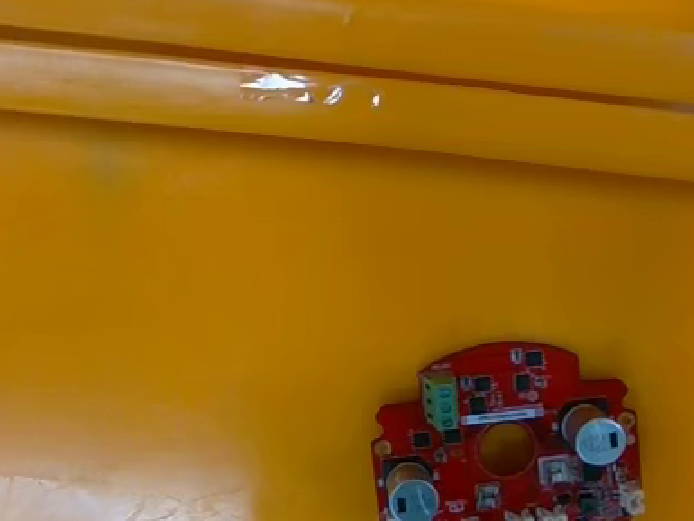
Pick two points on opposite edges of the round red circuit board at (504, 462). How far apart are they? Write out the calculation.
Real size ≈ 9.1 cm
Opposite edges: (375, 474), (638, 451)
Apparent size = √((638 - 375)² + (474 - 451)²) = 264 px
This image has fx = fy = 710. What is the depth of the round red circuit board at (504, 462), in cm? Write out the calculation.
Distance = focal length × real size / apparent size = 710 × 9.1 / 264 = 24.5 cm
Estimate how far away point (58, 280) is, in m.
0.234
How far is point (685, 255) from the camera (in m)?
0.232
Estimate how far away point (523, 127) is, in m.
0.157
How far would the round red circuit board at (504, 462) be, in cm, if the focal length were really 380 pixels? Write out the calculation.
Distance = focal length × real size / apparent size = 380 × 9.1 / 264 = 13.1 cm
